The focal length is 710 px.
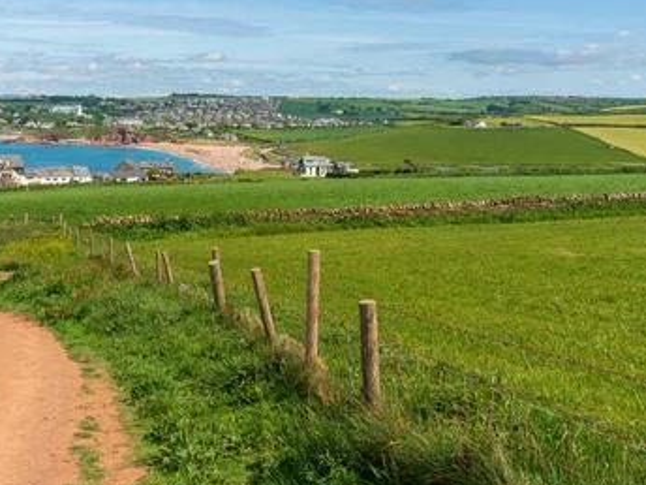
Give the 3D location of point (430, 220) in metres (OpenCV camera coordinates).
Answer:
(7.07, -1.46, 48.08)

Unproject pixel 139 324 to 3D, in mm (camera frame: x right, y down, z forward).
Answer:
(-4223, 1890, 16087)

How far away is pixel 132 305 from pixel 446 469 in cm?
1194

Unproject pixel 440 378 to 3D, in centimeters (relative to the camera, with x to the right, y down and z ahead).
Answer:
(148, 174, 939)

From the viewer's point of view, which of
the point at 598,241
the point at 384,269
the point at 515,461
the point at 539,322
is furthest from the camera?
the point at 598,241

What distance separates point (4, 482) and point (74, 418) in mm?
2506

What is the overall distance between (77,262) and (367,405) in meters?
18.1

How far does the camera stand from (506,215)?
49.4m

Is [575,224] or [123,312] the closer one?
[123,312]

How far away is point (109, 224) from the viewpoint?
44028 mm

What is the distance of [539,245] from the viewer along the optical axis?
34243 mm

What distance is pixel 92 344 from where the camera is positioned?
15.9 meters

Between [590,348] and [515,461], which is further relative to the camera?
[590,348]

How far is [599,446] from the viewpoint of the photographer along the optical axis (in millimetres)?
7406

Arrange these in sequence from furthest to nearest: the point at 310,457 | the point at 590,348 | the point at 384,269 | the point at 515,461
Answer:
1. the point at 384,269
2. the point at 590,348
3. the point at 310,457
4. the point at 515,461

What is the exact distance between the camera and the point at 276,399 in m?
10.3

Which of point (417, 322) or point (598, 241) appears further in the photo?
point (598, 241)

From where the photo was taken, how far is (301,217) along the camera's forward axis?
1874 inches

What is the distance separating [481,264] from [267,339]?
1737 cm

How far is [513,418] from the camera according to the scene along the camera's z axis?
800 cm

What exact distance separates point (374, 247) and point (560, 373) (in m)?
23.1

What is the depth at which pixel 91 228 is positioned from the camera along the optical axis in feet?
141

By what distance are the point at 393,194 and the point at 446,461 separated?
173 feet
